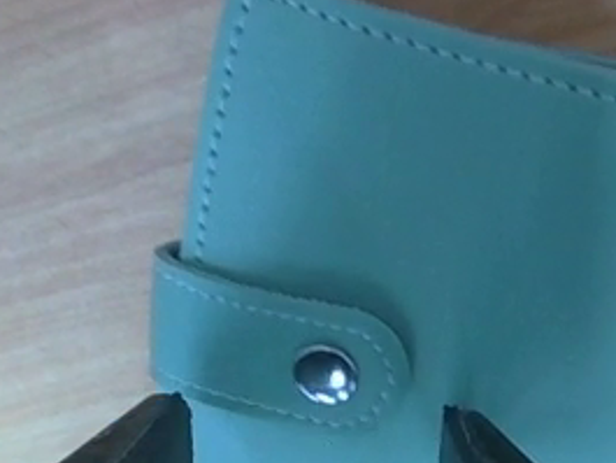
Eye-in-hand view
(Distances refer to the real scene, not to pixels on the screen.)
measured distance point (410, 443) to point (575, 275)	3.8cm
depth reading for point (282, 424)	15.8cm
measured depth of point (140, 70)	15.8cm
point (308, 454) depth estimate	15.9cm
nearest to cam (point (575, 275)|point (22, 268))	point (575, 275)
